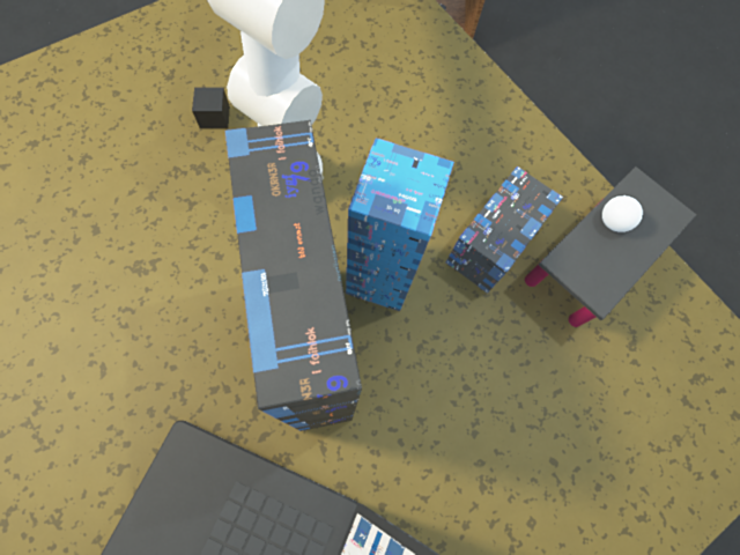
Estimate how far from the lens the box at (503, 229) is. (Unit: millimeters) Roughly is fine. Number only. 545
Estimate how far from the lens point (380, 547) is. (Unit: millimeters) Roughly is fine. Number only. 424
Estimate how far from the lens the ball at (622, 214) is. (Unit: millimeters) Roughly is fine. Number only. 518
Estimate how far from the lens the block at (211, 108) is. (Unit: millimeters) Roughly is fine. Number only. 626
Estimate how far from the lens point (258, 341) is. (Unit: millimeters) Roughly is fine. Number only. 272
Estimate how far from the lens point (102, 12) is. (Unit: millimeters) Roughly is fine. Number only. 1681
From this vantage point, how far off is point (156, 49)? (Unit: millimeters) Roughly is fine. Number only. 703
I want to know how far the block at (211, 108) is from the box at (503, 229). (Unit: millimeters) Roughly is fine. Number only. 408
